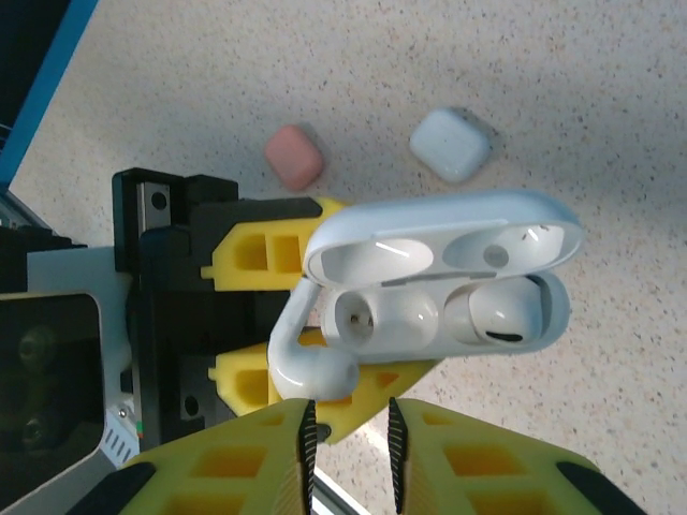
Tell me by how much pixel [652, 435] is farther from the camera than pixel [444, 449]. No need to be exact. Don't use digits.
Eight inches.
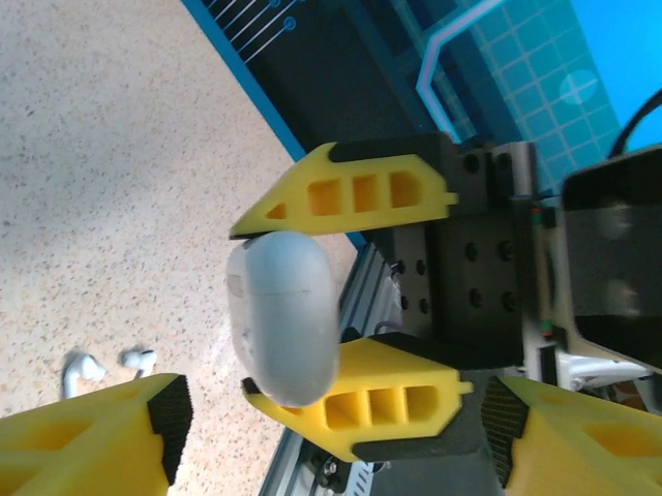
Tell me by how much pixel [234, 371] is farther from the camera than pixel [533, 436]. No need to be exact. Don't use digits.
Twelve inches.
